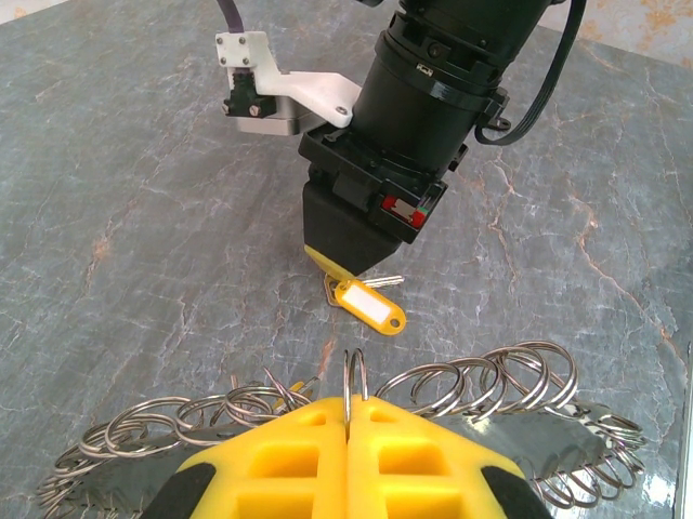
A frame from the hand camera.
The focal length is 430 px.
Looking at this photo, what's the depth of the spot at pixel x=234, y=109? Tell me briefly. The camera is 0.225 m from the spot at pixel x=234, y=109.
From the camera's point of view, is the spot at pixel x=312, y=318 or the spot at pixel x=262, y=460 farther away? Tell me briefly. The spot at pixel x=312, y=318, by depth.
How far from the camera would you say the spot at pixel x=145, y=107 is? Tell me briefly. Maybe 0.386 m.
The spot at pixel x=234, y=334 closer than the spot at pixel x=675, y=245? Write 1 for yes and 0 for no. 1
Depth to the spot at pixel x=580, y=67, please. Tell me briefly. Around 0.485 m.
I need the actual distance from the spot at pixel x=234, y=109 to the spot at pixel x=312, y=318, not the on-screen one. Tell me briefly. ~0.128 m
